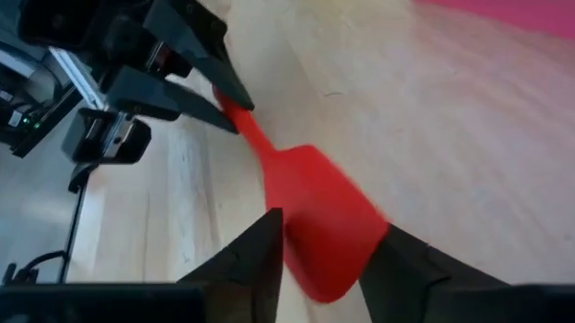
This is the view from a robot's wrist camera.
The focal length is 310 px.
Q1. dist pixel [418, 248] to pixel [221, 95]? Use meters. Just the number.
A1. 0.149

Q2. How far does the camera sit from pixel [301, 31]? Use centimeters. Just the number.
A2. 24.9

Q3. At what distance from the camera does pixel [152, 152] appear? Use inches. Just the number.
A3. 11.6

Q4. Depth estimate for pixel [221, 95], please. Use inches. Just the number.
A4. 7.4

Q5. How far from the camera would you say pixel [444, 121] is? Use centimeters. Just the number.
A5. 14.5

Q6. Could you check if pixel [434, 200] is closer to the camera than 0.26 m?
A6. yes

